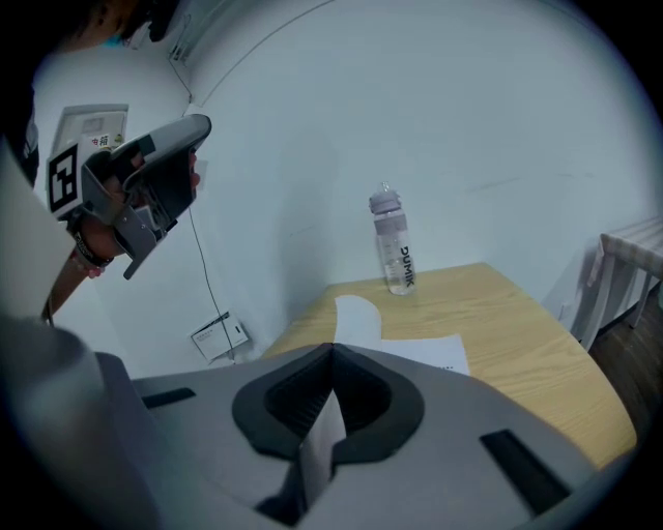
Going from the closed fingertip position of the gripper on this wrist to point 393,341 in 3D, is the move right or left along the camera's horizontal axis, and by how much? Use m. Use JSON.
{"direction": "right", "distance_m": 0.109}

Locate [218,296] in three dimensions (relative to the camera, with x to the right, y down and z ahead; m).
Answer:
(-0.751, 0.210, 0.873)

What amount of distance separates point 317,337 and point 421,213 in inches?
18.71

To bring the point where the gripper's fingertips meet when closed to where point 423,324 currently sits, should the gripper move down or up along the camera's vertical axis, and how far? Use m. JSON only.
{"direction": "down", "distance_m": 0.068}

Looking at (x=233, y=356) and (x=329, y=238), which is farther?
(x=233, y=356)

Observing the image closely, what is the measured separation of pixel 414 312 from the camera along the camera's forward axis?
0.325m

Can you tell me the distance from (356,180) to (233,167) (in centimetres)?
65.4

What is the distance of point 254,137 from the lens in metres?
0.561

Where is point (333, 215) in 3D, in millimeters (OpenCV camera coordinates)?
(-3, -181, 571)

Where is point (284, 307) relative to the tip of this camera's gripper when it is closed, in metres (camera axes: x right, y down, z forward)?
(-0.261, 0.183, 0.703)

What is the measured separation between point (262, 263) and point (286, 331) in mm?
473

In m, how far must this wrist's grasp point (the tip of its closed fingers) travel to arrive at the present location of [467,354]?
0.234

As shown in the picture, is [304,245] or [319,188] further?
[304,245]

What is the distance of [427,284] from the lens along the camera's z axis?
42.2 centimetres

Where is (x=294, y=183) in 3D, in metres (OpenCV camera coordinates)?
(-0.157, -0.324, 0.579)

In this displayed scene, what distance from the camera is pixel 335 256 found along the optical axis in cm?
61.9

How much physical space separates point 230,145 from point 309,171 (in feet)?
1.729

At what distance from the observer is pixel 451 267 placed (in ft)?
1.519

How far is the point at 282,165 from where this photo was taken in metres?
0.570

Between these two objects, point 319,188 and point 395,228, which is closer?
point 395,228

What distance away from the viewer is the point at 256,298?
34.25 inches

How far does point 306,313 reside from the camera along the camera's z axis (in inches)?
19.04

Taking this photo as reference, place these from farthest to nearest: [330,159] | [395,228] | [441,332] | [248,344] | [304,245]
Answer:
1. [248,344]
2. [304,245]
3. [330,159]
4. [395,228]
5. [441,332]

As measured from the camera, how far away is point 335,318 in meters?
0.408

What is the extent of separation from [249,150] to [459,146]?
2.783ft

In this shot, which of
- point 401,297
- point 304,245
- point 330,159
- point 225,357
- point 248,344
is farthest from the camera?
point 248,344

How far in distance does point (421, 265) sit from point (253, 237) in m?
0.763
